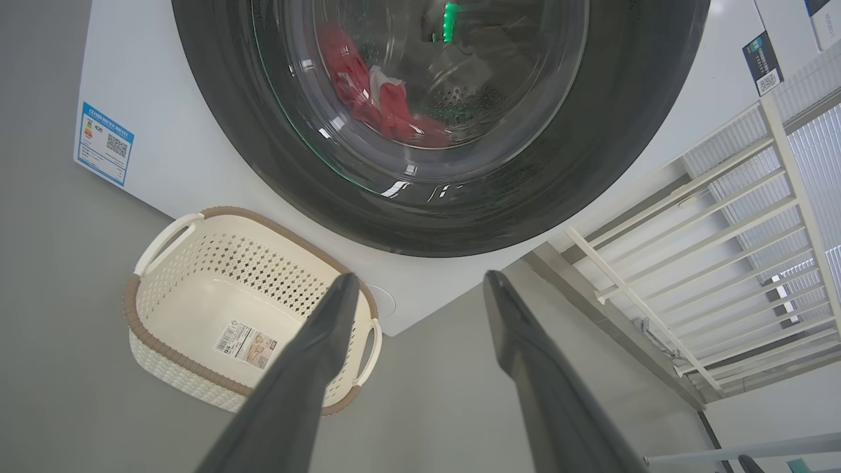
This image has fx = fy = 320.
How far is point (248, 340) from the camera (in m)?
0.515
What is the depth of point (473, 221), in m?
0.413
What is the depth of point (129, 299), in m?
0.315
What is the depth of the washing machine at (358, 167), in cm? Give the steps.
True size ≈ 79.1 cm
Edges: (87, 167), (658, 167)
Size in pixels = 658 - 87 = 571 px
Distance = focal length · true size / size in pixels = 320 · 79.1 / 571 = 44.3 cm
